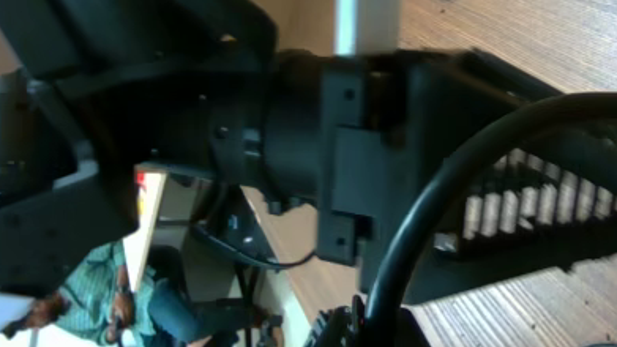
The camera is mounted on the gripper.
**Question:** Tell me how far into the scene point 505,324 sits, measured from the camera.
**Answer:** Somewhere near 0.425 metres.

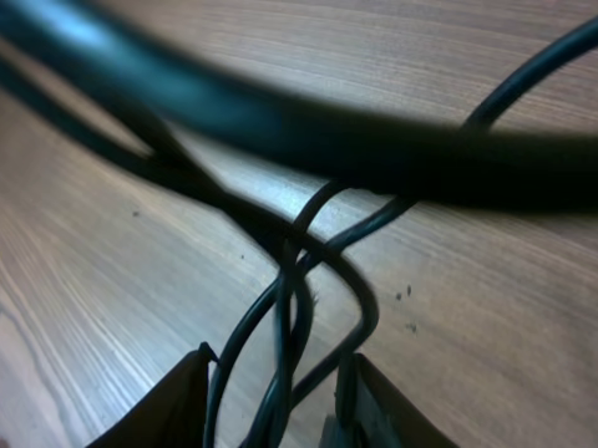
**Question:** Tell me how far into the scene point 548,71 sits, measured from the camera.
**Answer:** Somewhere near 0.312 metres.

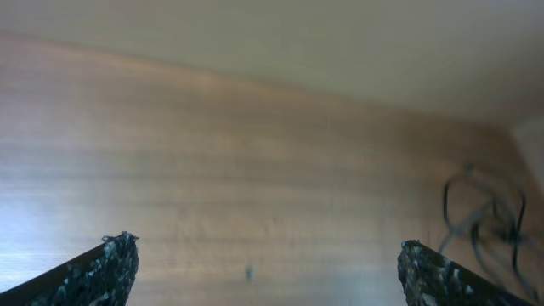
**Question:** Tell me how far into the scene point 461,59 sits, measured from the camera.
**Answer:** Somewhere near 0.565 metres.

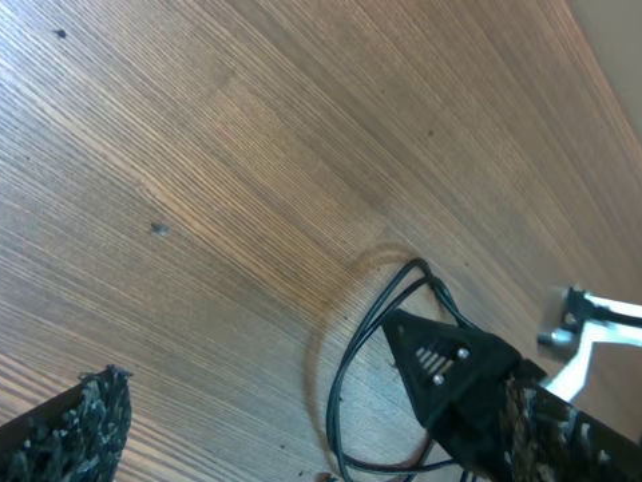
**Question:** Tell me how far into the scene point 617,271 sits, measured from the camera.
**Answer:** Somewhere near 0.510 metres.

